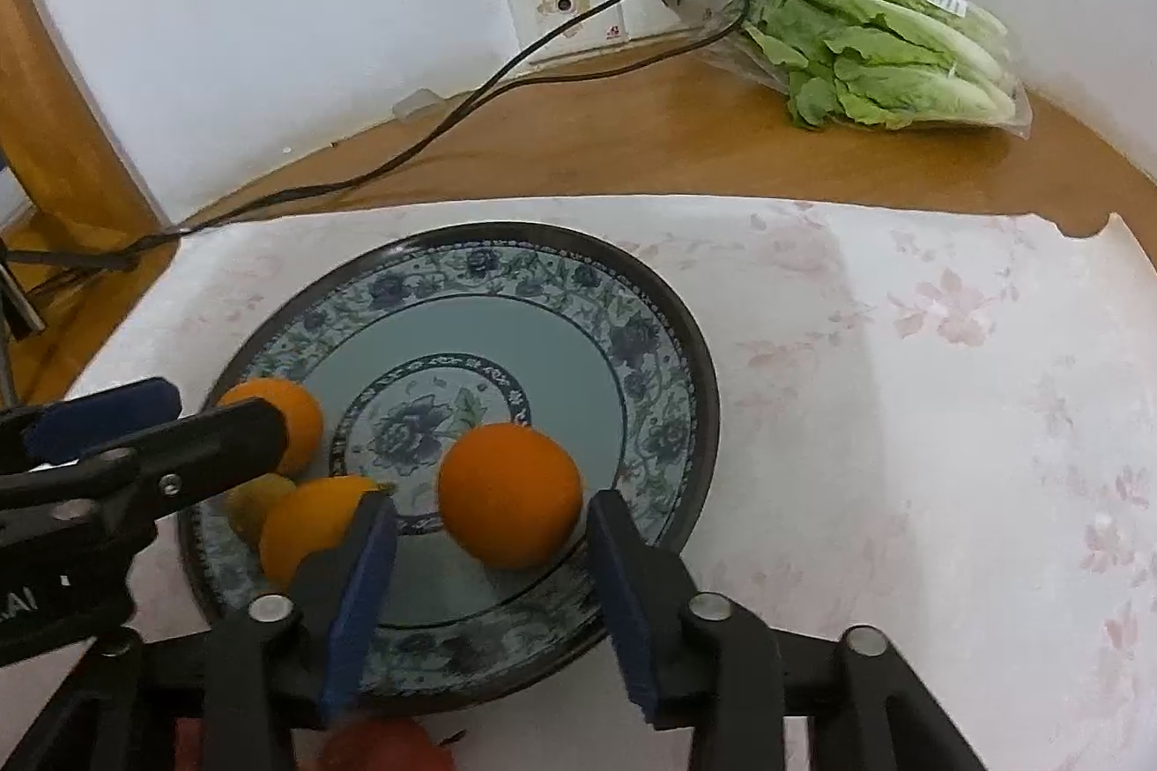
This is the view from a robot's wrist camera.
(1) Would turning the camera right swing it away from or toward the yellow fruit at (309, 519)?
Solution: away from
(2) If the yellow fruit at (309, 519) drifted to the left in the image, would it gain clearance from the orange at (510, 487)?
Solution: yes
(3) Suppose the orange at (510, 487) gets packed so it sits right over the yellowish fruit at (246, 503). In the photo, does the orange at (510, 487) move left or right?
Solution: left
